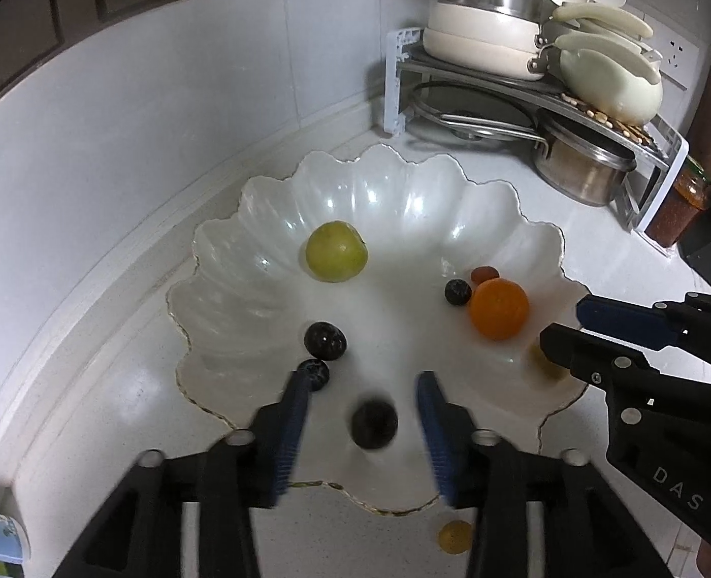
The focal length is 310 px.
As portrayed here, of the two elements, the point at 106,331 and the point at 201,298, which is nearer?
the point at 201,298

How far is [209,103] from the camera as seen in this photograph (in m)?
0.236

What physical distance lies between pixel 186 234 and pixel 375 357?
0.220 meters

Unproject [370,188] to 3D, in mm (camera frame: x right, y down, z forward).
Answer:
(13, -92, 276)

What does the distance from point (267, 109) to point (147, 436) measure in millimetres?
339

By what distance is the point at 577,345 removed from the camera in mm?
103

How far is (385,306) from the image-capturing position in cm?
24.2

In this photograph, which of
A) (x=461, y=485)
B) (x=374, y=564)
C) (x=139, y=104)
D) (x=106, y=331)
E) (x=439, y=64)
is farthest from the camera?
(x=439, y=64)

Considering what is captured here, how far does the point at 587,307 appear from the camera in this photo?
126mm

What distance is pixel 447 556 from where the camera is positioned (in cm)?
13.6

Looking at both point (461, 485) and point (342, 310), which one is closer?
point (461, 485)

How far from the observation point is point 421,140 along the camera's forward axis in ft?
1.398

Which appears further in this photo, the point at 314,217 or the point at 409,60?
the point at 409,60

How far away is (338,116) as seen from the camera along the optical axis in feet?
1.266

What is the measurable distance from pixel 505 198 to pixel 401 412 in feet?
0.636

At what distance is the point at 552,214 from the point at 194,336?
1.297ft

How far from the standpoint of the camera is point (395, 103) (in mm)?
371

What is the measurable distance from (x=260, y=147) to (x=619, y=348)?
361 mm

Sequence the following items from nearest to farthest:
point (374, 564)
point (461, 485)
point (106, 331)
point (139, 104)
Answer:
point (461, 485), point (374, 564), point (139, 104), point (106, 331)

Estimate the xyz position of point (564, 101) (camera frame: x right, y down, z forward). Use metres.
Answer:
(0.255, -0.235, 0.269)

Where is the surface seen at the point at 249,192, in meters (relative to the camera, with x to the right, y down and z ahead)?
(-0.087, -0.080, 0.239)

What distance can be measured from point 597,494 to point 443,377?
0.161m

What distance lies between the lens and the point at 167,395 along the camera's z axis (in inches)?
8.11
